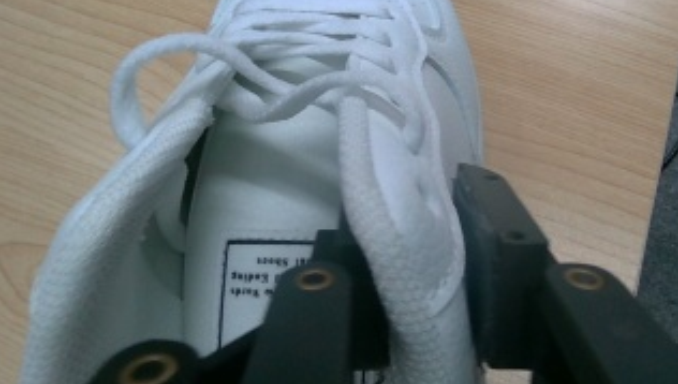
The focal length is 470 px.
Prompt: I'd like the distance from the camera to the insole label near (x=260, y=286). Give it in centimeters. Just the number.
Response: 10.1

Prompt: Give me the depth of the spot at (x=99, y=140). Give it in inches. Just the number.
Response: 8.6

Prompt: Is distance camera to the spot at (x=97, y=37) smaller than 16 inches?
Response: yes

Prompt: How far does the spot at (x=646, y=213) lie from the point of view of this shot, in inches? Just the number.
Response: 6.7

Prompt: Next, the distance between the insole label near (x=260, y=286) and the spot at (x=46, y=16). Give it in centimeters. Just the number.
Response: 23.9

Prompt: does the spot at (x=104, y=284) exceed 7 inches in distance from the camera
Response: no

